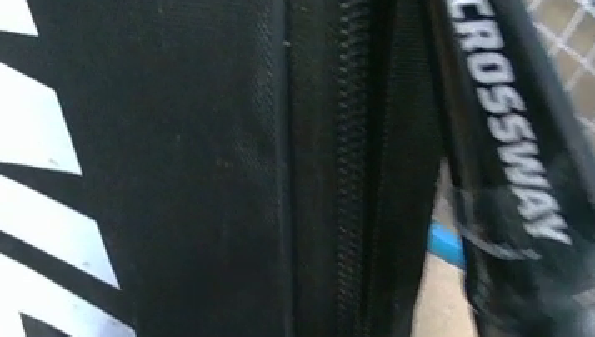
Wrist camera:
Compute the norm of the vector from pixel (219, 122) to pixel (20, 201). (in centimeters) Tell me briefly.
About 4.9 centimeters.
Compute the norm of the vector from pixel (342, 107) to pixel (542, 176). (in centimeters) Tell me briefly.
About 3.6 centimeters.
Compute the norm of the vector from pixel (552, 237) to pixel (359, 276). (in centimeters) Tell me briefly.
About 4.6 centimeters.
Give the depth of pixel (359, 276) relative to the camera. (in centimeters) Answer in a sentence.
Pixel (359, 276) sits about 12.9 centimeters away.
